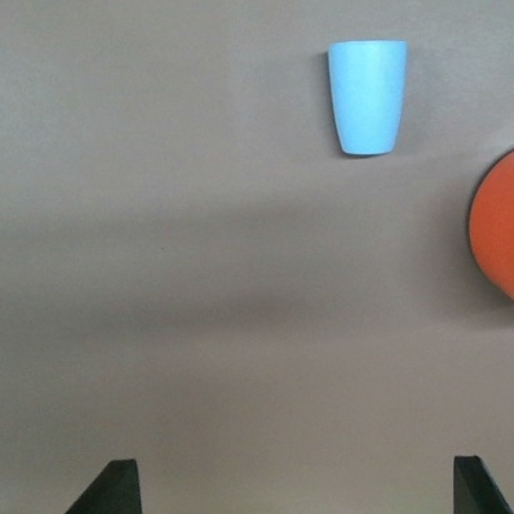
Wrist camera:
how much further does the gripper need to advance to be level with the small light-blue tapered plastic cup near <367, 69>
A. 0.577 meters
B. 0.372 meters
B. 0.372 meters

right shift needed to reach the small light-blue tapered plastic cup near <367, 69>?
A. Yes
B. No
A. Yes

